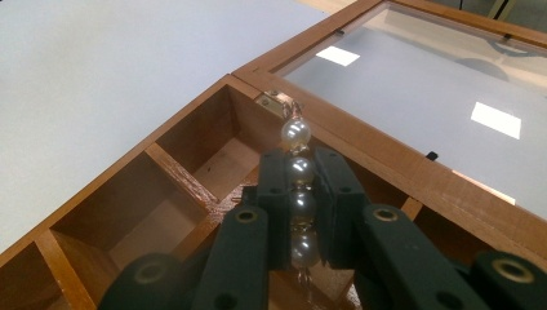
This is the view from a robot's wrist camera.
[request] Does the spot at pixel 252,129 or the box at 194,194 sit farther from the camera?
a. the spot at pixel 252,129
b. the box at 194,194
[reply] a.
[request] I want to know how far the spot at pixel 178,277 is from the camera.
a. 58 millimetres
b. 276 millimetres
c. 127 millimetres
d. 27 millimetres
[reply] a.
[request] Give me the difference in range between the spot at pixel 479,238 and the spot at pixel 327,182, the first being farther.
a. 59 millimetres
b. 28 millimetres
[reply] b.
